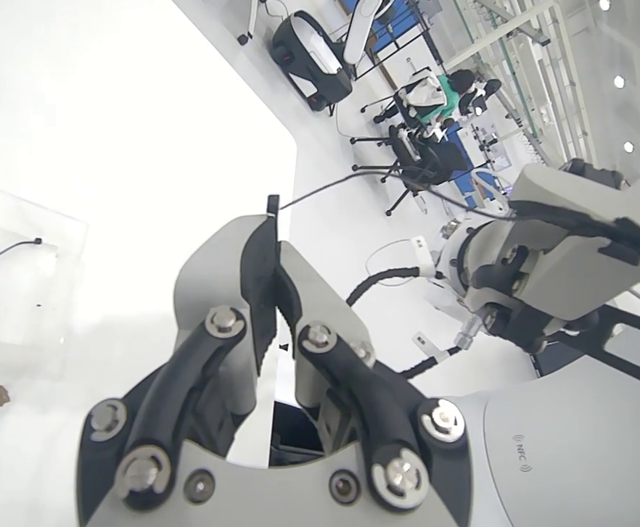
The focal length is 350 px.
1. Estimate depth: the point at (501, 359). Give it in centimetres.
about 430.6 cm
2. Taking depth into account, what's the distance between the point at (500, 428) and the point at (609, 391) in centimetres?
about 12.3 cm
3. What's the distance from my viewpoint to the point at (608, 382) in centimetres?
about 39.2 cm
